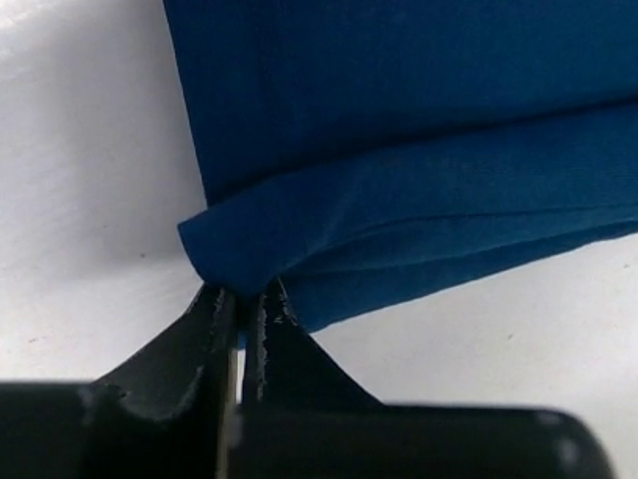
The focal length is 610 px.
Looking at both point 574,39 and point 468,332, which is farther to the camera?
point 468,332

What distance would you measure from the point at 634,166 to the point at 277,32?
0.339 feet

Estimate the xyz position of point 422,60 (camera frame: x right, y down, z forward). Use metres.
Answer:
(0.025, -0.043, 0.145)

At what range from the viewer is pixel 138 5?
124mm

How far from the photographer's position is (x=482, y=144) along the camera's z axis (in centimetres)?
15.6

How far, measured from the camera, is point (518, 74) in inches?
6.01

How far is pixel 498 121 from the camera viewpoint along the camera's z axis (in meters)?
0.159

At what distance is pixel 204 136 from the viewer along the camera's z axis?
14.2 centimetres

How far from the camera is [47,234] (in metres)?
0.146

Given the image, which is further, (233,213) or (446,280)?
(446,280)

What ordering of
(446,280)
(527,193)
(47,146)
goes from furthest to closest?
(446,280) → (527,193) → (47,146)

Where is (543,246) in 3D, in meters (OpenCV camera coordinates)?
(0.065, 0.002, 0.184)

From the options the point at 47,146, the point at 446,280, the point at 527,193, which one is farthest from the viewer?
the point at 446,280

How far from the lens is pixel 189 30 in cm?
12.9

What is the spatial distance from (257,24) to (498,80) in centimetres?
6.2

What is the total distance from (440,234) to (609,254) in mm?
68

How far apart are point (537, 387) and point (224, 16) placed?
168mm

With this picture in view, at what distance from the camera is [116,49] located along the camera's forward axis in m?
0.127

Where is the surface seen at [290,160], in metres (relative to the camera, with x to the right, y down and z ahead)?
(-0.007, -0.020, 0.150)

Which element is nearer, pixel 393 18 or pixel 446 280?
pixel 393 18

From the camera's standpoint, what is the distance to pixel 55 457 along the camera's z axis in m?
0.032

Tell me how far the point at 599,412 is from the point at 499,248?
0.102 m

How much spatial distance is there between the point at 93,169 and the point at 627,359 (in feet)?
0.635
